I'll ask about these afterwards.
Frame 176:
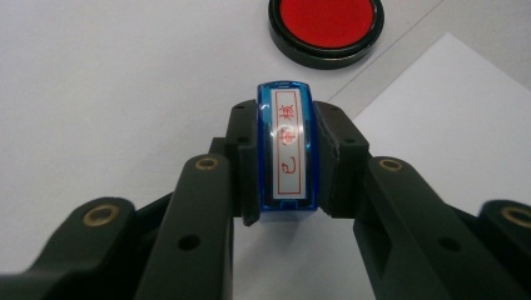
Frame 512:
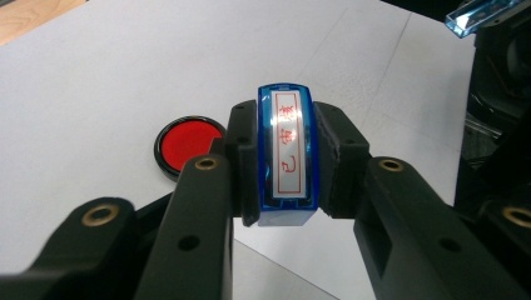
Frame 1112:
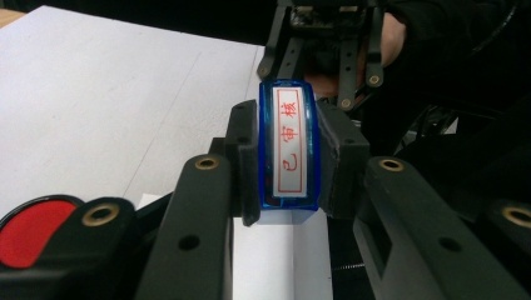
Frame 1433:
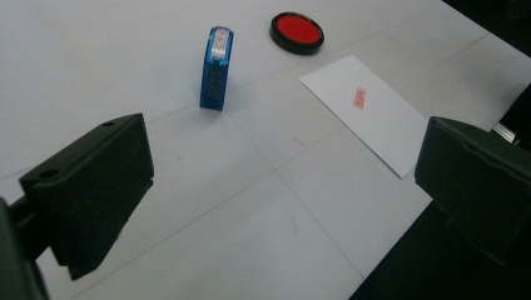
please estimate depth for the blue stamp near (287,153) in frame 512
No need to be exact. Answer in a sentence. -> It's roughly 10 centimeters from the lens.
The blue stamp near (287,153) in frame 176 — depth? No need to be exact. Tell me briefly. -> 10 centimeters from the camera.
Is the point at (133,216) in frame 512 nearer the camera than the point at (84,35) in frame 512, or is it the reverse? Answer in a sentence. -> It's the point at (133,216) in frame 512.
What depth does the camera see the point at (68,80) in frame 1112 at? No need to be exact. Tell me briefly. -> Maybe 36 centimeters.
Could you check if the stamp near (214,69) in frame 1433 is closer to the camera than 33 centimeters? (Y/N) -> Y
